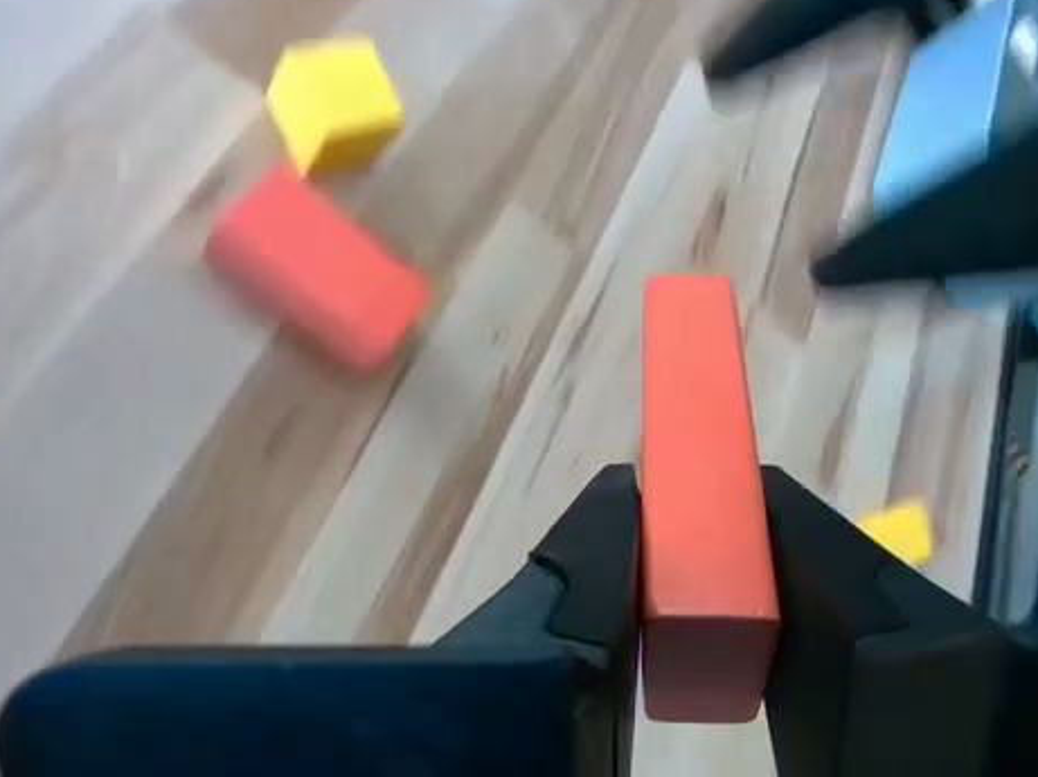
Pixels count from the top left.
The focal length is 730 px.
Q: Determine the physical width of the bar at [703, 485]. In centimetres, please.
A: 1.5 centimetres
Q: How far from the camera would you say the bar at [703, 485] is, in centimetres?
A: 8.8 centimetres
